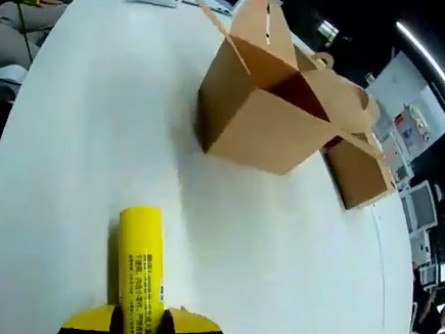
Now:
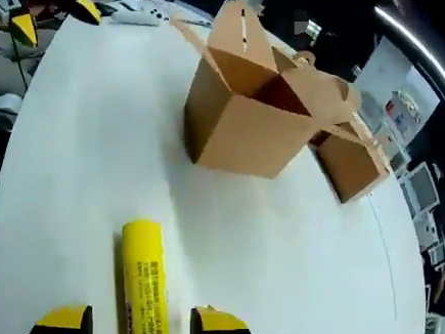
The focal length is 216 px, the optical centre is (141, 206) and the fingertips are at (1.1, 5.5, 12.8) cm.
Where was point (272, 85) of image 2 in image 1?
[291, 83]
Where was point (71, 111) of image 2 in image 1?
[77, 85]
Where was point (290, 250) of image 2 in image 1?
[292, 252]
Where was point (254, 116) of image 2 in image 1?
[274, 112]
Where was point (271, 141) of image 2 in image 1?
[286, 140]
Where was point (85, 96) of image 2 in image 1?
[94, 72]
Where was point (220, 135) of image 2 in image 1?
[235, 126]
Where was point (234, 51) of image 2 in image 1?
[258, 44]
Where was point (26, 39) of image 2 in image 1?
out of view
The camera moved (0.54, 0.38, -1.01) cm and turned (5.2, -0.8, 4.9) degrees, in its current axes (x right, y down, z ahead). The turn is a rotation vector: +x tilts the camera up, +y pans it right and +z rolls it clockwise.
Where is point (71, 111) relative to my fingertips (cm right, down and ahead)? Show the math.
In image 1: (77, 85)
Lens distortion: too large to triangulate
Depth ≈ 21.0 cm
Right of the camera ≈ -7.7 cm
Down from the camera ≈ -10.4 cm
Offset = (right, down, depth) - fingertips = (-7.7, -10.4, 21.0) - (1.1, 5.5, 12.8) = (-8.8, -15.9, 8.2) cm
Between the fingers? no
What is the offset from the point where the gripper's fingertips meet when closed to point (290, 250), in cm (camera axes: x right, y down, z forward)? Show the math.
In image 1: (292, 252)
Lens distortion: too large to triangulate
Depth ≈ 16.7 cm
Right of the camera ≈ 14.1 cm
Down from the camera ≈ 4.1 cm
Offset = (right, down, depth) - fingertips = (14.1, 4.1, 16.7) - (1.1, 5.5, 12.8) = (13.0, -1.4, 3.9) cm
Between the fingers? no
